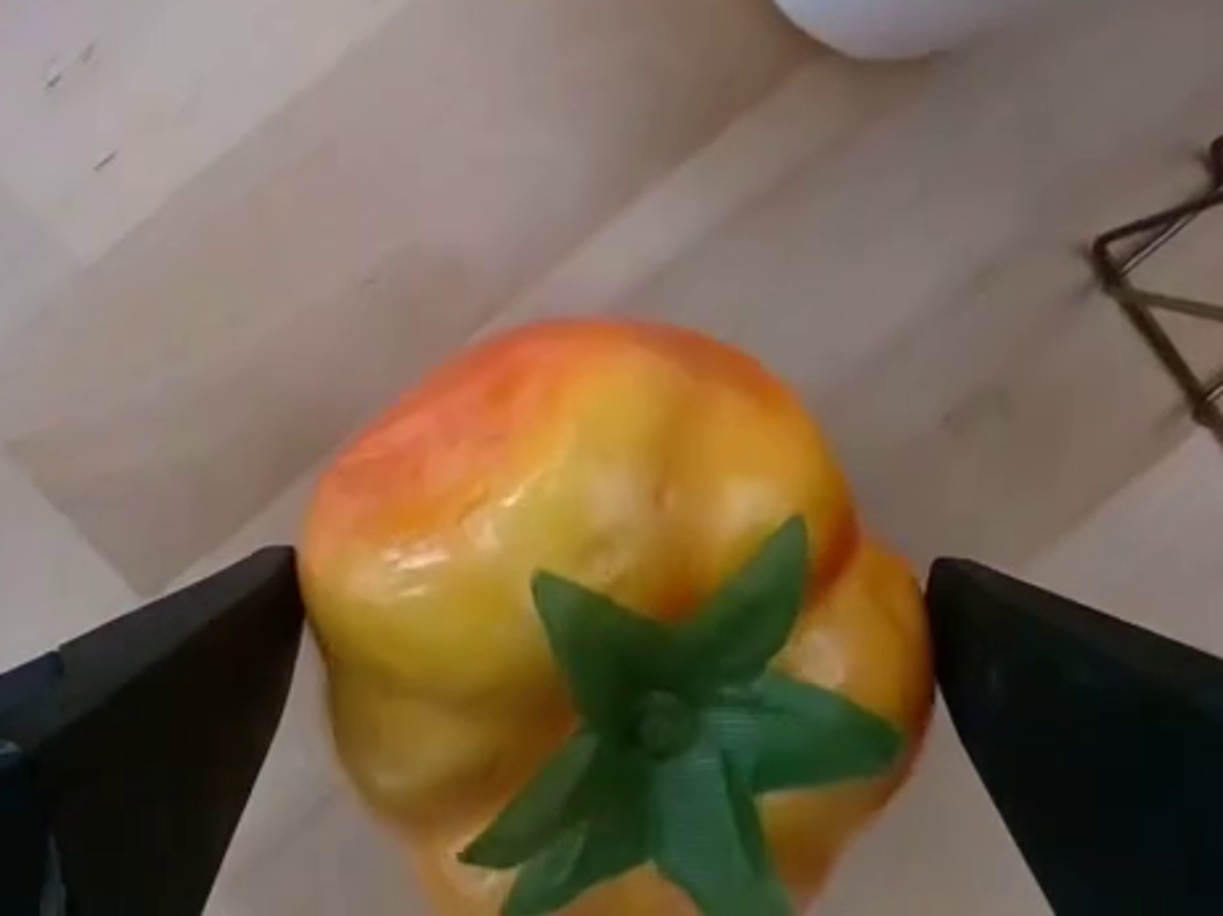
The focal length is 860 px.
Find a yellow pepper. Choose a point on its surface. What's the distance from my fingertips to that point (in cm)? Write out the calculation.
Where the fingertips would meet: pixel (592, 599), depth ≈ 11.0 cm
Yellow pepper: pixel (596, 464), depth ≈ 8.4 cm
Forward = object depth - fingertip depth = 8.4 - 11.0 = -2.6 cm
Right of the fingertips ≈ -0.2 cm
Down from the fingertips ≈ -1.8 cm
Straight-line distance = √(forward² + right² + down²) = √((-2.6)² + (-0.2)² + (-1.8)²) = 3.2 cm
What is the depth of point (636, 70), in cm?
13.5
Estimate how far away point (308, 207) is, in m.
0.13
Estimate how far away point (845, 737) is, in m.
0.08
